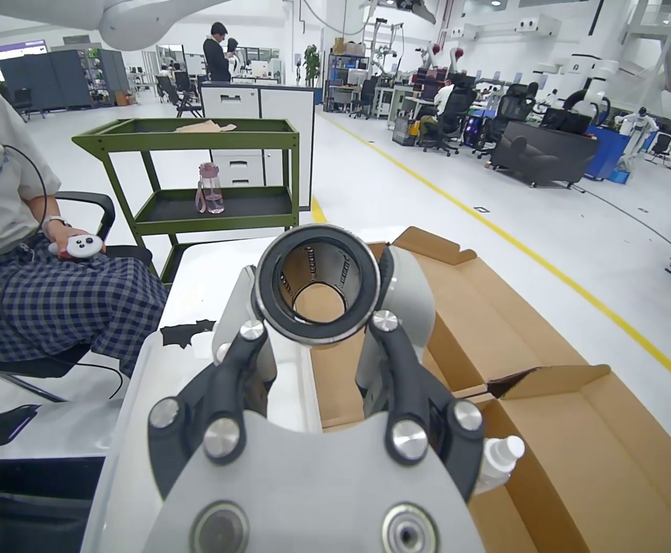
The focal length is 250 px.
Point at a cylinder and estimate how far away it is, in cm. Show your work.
Location: (367, 283)
Edges: (292, 340), (342, 228)
Size in pixels = √((342 − 292)² + (340 − 228)²) = 123 px
True size ≈ 5.2 cm
Depth = focal length × true size ÷ size in pixels = 250 × 5.2 ÷ 123 = 10.6 cm
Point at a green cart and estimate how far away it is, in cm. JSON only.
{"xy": [209, 136], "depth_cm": 80.8}
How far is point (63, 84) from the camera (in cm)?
414.3
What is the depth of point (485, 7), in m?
4.963
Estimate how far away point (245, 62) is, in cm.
534.2
